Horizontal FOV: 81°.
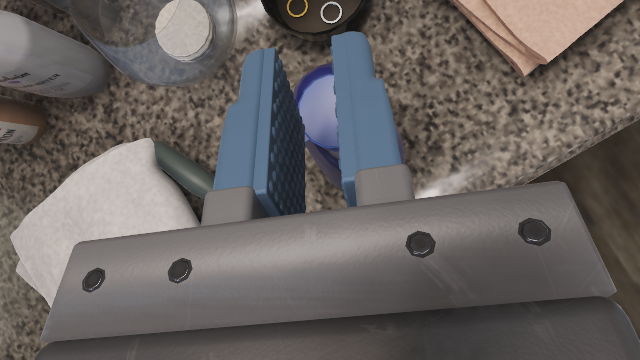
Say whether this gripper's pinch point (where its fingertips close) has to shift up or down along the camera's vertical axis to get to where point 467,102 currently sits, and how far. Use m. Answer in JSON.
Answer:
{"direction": "up", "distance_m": 0.041}

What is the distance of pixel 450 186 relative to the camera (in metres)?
0.354

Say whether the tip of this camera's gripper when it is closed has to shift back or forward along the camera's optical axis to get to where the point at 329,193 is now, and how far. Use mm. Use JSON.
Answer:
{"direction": "forward", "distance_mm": 243}

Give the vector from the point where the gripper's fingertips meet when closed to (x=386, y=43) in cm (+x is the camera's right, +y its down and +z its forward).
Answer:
(6.5, -9.9, 23.3)

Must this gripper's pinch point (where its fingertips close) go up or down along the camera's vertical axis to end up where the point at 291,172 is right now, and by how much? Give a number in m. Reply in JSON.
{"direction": "down", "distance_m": 0.029}

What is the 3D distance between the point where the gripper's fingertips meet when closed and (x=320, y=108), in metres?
0.043

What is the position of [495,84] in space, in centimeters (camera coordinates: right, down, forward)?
(16.1, -8.7, 34.7)

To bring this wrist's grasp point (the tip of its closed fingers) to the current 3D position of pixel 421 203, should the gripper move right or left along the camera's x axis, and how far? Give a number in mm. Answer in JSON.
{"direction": "right", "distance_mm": 19}

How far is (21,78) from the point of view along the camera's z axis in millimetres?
328

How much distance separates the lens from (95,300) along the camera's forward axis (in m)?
0.070

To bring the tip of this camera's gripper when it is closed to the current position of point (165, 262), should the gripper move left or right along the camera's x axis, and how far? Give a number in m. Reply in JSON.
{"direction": "left", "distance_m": 0.028}

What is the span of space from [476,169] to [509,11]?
0.138 meters

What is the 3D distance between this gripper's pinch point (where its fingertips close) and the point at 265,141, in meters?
0.043

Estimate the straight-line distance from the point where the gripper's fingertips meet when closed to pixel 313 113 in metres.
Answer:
0.043

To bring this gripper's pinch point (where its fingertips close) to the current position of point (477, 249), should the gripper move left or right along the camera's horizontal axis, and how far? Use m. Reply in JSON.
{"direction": "right", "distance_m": 0.026}

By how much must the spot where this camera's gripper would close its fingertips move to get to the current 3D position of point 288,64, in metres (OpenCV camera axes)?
(-0.030, -0.083, 0.248)

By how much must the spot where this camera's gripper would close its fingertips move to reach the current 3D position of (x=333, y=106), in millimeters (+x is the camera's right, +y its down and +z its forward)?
(7, -2, 42)

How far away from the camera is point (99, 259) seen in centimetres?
7.4

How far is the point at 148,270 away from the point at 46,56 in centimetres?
34.5

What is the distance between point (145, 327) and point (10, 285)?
49.2 centimetres
